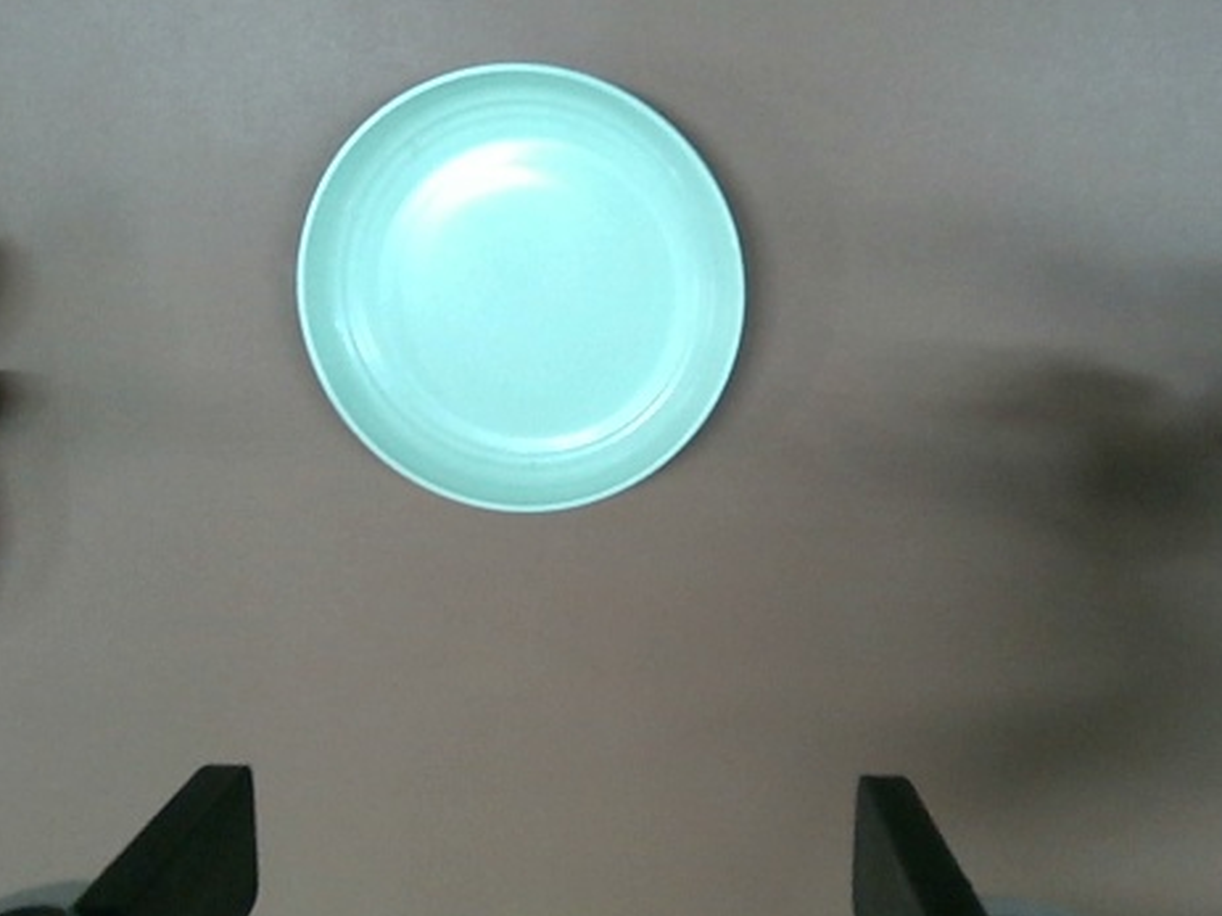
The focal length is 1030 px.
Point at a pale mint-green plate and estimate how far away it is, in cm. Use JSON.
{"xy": [521, 289], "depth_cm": 47.3}
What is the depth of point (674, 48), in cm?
44.4
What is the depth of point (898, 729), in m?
0.537
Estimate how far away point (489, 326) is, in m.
0.479
